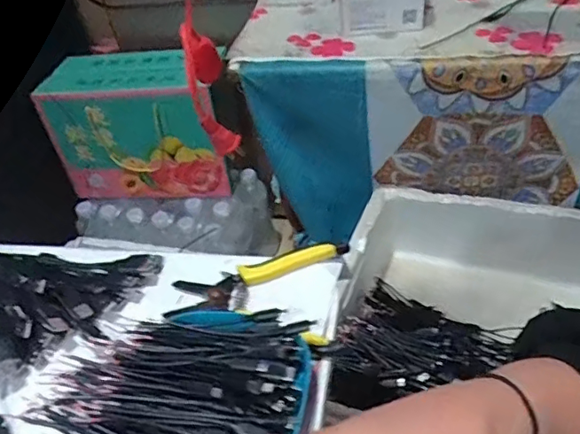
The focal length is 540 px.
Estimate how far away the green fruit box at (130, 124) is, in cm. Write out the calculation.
Edge pixels: (32, 93), (229, 193)
Actual span ≈ 43.2 cm
Span in pixels = √((229 - 32)² + (193 - 93)²) = 221 px
Depth = focal length · actual span / span in pixels = 540 · 43.2 / 221 = 105.6 cm
